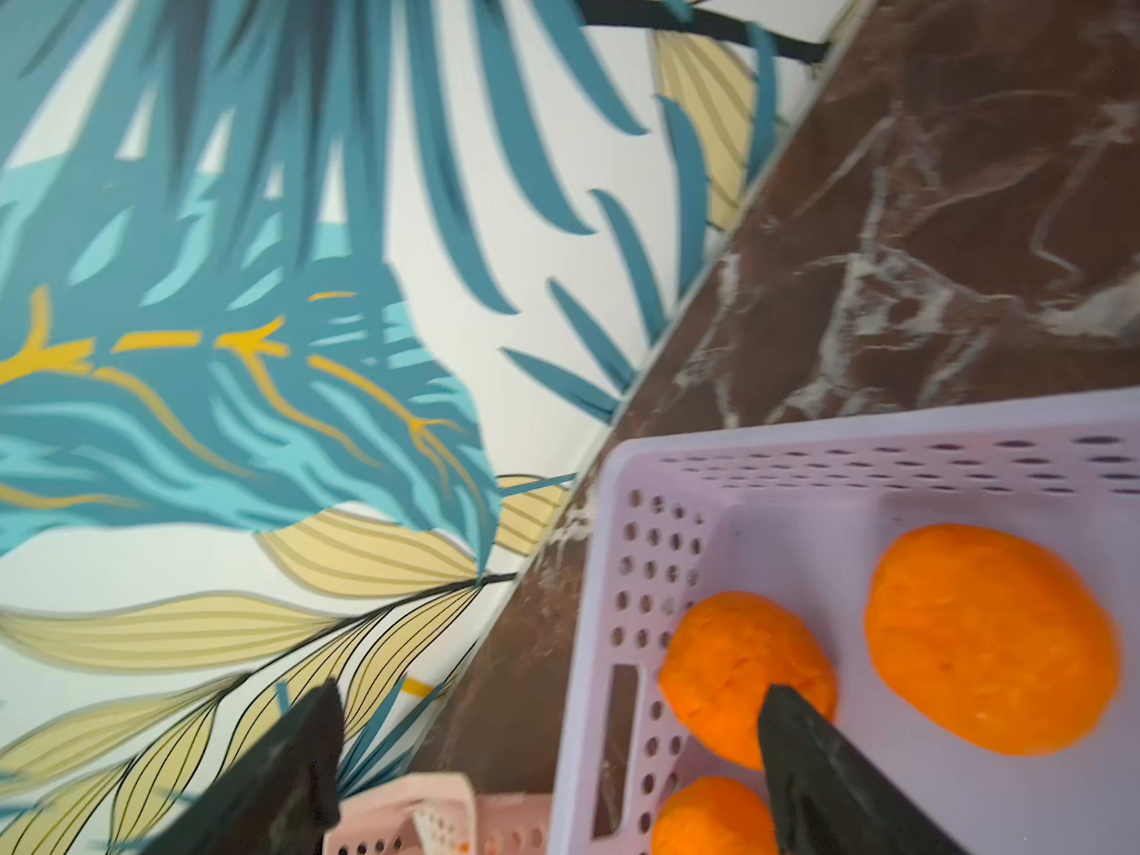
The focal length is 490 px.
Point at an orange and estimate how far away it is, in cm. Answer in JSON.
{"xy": [989, 633], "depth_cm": 14.4}
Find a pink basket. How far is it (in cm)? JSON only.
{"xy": [1121, 477], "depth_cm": 13.6}
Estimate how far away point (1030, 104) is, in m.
0.206
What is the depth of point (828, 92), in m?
0.291
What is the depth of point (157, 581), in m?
0.349
